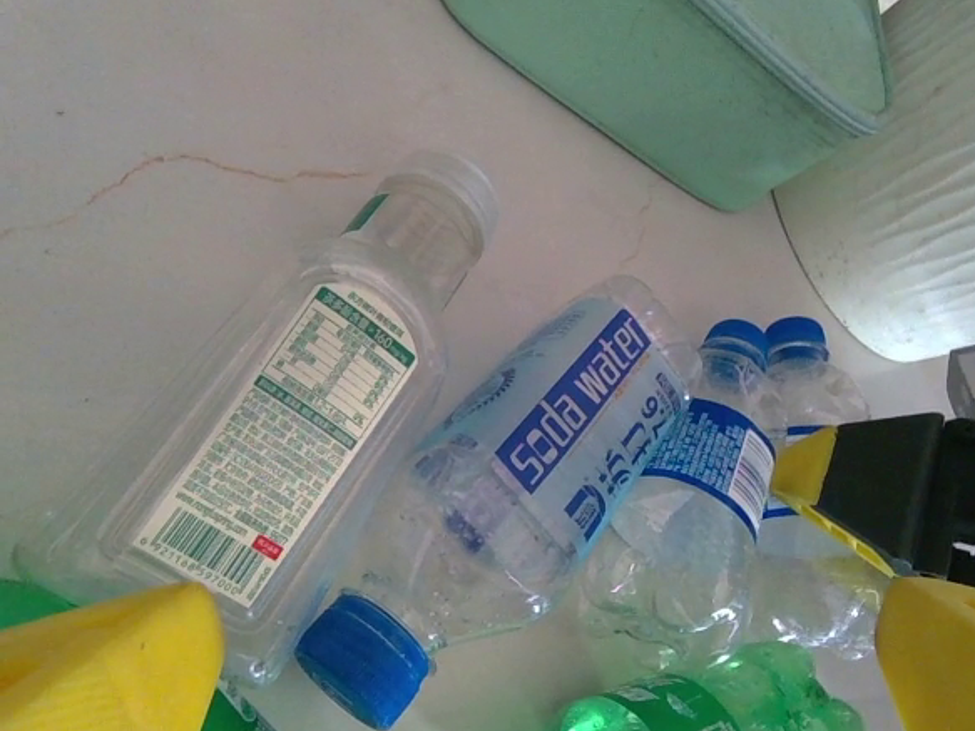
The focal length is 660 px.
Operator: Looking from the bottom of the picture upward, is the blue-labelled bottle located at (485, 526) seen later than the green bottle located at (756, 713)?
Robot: Yes.
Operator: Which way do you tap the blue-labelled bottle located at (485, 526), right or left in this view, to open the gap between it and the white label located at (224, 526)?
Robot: Right.
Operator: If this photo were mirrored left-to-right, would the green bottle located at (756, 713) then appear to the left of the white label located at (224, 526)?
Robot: Yes.
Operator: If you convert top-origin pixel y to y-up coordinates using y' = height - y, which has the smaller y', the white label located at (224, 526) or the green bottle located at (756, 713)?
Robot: The green bottle.
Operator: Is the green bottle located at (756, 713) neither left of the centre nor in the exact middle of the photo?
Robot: Yes.
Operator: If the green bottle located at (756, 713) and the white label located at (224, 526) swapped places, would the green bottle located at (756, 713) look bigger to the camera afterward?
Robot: Yes.
